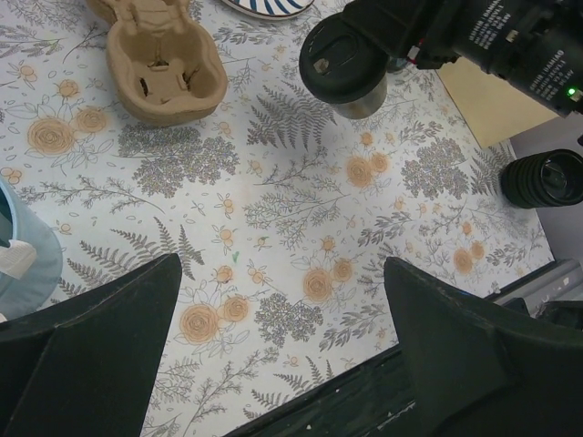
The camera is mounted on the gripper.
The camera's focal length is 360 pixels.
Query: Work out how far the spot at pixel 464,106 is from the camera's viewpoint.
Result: Around 61.3 centimeters.
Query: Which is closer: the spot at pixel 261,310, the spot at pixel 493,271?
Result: The spot at pixel 261,310 is closer to the camera.
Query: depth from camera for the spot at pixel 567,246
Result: About 67.7 centimeters from the camera.
